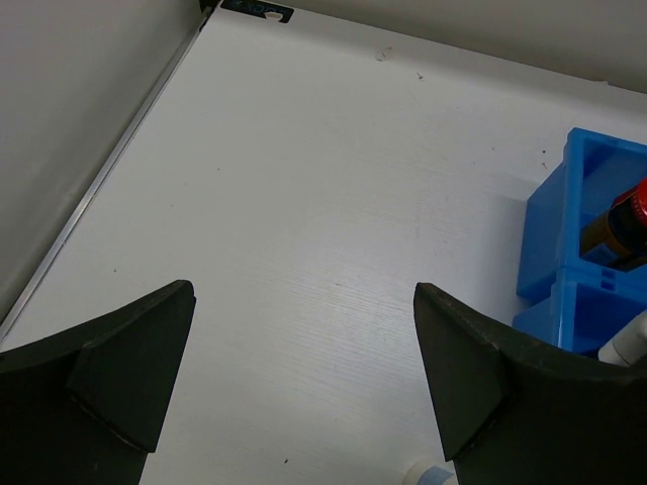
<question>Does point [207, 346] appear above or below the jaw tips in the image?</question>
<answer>below</answer>
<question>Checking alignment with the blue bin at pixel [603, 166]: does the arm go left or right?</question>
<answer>right</answer>
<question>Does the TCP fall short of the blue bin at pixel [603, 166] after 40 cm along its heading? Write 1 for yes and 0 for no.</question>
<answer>0</answer>
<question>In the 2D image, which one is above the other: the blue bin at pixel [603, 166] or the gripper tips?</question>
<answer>the blue bin at pixel [603, 166]</answer>
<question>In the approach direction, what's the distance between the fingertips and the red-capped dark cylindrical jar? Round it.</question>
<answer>15 cm</answer>
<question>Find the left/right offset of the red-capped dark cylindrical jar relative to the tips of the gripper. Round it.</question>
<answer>27 cm to the right</answer>
